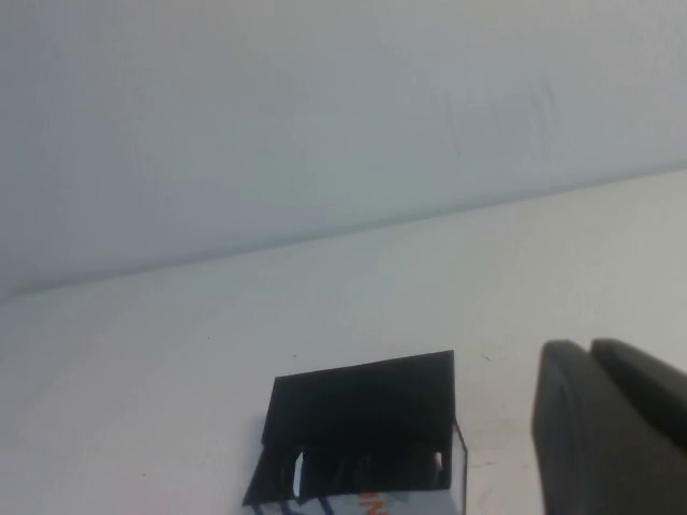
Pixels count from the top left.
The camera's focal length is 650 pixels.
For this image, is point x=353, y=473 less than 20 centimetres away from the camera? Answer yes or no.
no

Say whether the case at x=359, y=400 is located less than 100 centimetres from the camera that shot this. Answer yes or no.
yes

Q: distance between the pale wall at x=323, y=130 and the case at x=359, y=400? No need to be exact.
37 centimetres

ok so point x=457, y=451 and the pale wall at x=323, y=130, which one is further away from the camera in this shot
the pale wall at x=323, y=130

